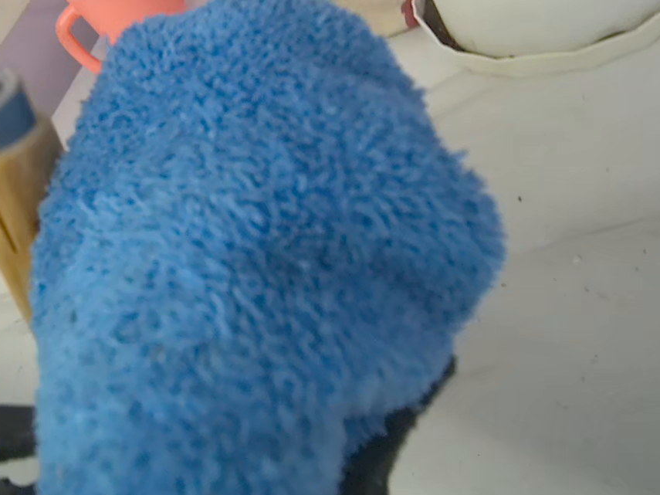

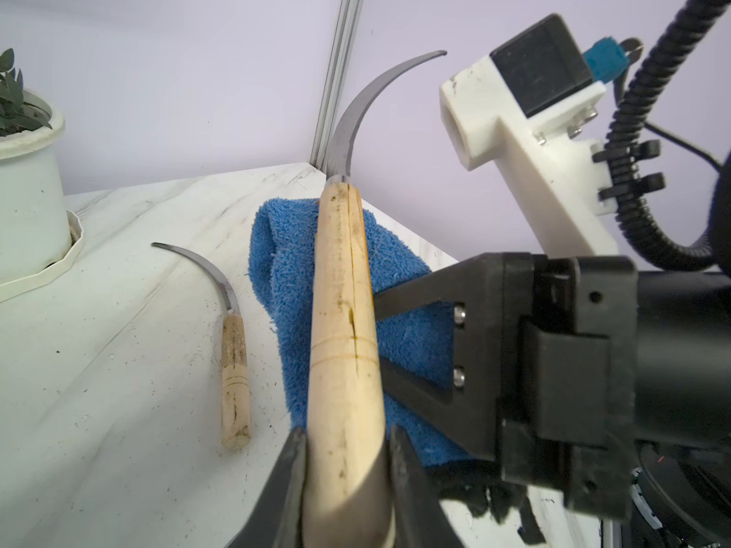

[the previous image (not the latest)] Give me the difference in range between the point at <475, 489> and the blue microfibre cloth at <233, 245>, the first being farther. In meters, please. 0.221
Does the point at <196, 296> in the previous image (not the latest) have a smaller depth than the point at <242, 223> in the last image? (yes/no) Yes
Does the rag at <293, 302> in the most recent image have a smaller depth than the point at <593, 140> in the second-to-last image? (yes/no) Yes
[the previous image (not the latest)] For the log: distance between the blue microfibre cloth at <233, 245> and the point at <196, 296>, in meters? 0.007
